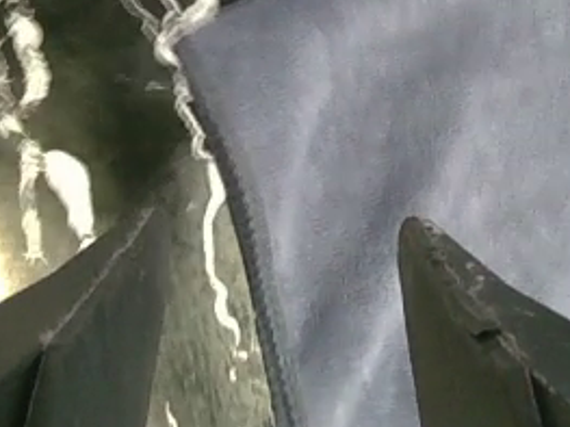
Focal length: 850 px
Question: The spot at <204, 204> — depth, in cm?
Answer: About 26.5 cm

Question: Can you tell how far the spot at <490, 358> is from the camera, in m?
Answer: About 0.086 m

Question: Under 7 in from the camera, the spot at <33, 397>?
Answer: Yep

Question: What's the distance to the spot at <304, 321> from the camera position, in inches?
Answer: About 11.0 in

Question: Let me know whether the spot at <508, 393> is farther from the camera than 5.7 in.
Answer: Nope

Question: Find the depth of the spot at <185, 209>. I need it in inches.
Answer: About 10.4 in

